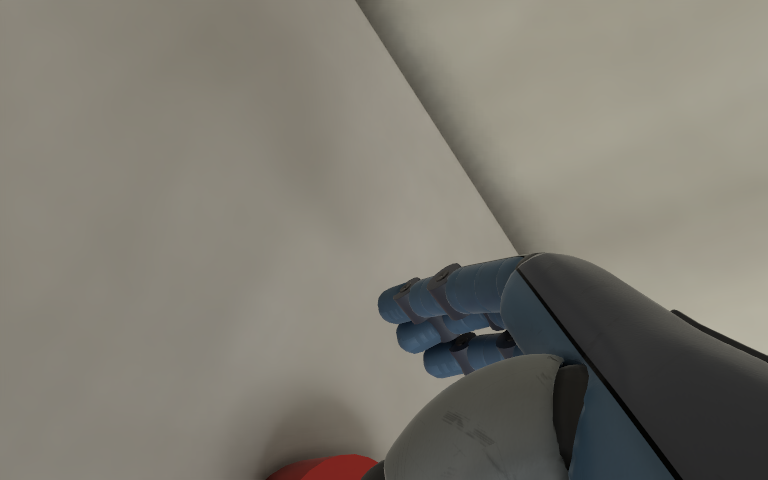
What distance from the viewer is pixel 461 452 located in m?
0.076

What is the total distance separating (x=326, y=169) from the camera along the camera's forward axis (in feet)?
0.978

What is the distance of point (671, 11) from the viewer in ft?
1.159

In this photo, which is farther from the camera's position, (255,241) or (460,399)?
(255,241)

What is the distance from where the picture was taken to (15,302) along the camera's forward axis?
158mm

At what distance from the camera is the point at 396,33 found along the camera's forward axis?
0.443 metres

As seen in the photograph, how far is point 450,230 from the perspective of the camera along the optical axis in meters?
0.382

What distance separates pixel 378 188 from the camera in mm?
331

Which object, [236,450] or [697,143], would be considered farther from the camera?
[697,143]

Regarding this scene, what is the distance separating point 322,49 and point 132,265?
218 millimetres

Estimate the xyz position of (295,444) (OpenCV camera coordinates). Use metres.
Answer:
(-0.039, 0.090, 0.213)

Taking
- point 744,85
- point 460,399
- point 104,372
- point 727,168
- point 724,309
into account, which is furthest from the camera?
point 724,309

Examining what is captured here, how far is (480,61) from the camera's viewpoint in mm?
425

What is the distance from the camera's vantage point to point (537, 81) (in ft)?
1.357

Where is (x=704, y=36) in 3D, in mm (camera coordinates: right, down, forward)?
(233, -148, 352)

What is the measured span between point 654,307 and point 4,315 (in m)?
0.183

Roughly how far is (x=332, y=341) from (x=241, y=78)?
0.155 meters

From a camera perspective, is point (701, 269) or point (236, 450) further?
point (701, 269)

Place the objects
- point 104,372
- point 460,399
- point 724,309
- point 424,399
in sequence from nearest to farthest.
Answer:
point 460,399
point 104,372
point 424,399
point 724,309

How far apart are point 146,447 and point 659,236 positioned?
0.430 m

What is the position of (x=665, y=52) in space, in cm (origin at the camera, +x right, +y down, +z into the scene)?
(21.3, -14.2, 36.7)

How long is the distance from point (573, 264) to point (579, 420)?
1.69 inches

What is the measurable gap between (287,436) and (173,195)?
4.62 inches
